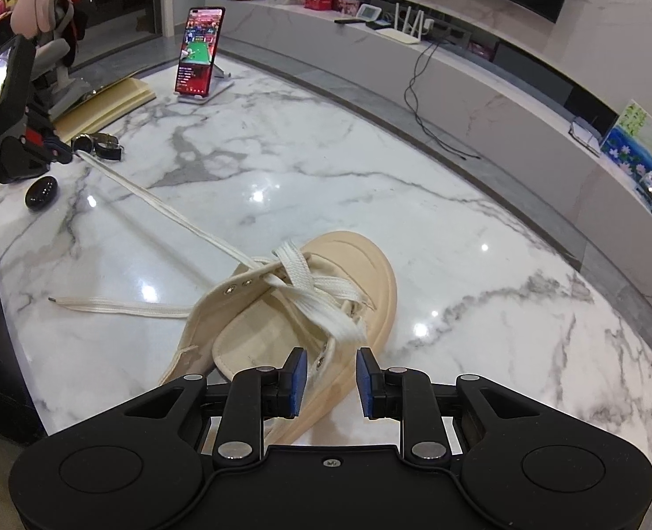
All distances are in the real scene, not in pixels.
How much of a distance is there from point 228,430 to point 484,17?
5.528 feet

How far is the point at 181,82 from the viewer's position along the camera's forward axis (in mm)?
473

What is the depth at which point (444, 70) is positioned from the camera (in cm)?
114.8

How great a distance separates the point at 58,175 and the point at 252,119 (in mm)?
325

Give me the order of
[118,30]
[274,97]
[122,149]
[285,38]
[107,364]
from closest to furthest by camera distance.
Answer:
[107,364], [122,149], [274,97], [285,38], [118,30]

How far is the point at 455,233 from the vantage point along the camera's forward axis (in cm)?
38.1

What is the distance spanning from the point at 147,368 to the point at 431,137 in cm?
136.0

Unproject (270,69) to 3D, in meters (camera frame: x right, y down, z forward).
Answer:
(-0.303, -1.057, 1.544)

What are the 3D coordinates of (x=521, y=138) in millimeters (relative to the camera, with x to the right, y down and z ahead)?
(778, -516, 1087)

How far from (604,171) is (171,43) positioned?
2.733 metres

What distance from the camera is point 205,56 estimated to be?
0.439 m

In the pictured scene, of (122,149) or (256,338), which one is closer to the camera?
(256,338)

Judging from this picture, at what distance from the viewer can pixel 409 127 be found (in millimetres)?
1309

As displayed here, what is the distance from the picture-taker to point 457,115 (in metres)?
1.240

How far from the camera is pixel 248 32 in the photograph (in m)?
1.730

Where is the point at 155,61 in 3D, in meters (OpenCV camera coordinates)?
(-1.093, -1.312, 1.614)

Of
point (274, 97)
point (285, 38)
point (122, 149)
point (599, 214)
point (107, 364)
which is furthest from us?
point (285, 38)

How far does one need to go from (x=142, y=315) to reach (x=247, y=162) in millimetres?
237

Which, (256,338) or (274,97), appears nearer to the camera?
(256,338)

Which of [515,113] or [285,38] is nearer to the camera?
[515,113]

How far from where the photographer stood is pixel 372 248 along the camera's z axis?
270 mm

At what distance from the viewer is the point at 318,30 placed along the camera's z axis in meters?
1.422

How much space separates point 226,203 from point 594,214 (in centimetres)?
136.3
